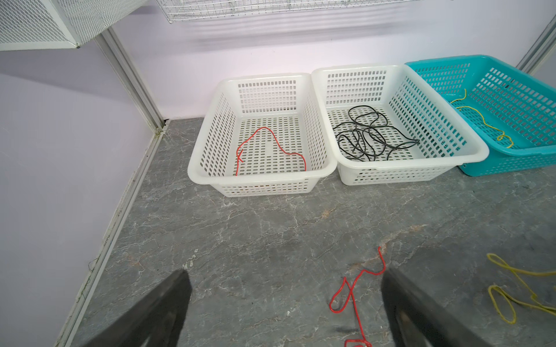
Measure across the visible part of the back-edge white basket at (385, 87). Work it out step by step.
Real size ≈ 26.7 cm
Edge pixels: (325, 128), (460, 116)
Size in the image = √((460 − 325)² + (128 − 116)²) = 136 px
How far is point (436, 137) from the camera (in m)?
0.418
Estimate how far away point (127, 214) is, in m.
0.420
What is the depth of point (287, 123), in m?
0.567
